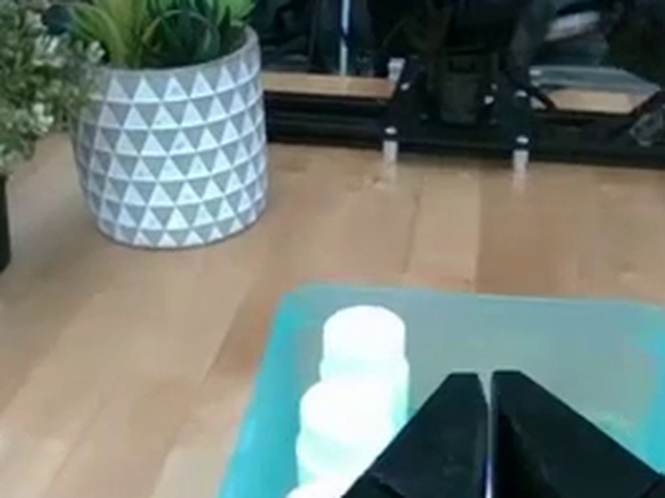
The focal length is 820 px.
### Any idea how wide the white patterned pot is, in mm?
126 millimeters

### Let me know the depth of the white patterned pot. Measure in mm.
516 millimeters

